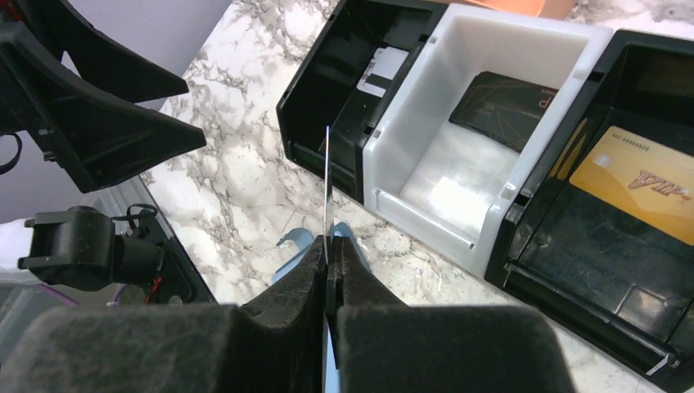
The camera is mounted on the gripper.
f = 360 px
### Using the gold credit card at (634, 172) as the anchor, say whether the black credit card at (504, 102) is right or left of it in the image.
left

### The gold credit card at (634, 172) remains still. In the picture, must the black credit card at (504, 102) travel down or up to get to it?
down

